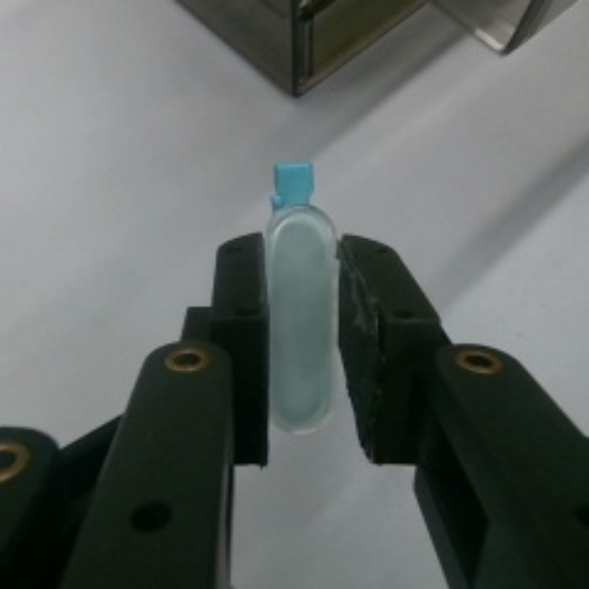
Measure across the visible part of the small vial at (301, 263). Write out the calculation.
Real size: about 5.0 cm
Edges: (301, 163), (301, 430)
Size in the image = 430 - 163 = 267 px
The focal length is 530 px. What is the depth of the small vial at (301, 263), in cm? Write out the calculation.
Depth = focal length * real size / size in the image = 530 * 5.0 / 267 = 9.9 cm
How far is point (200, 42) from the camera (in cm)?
21.4
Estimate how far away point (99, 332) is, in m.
0.171
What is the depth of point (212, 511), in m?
0.053
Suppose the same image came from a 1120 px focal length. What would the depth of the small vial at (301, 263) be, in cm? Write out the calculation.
Depth = focal length * real size / size in the image = 1120 * 5.0 / 267 = 21.0 cm
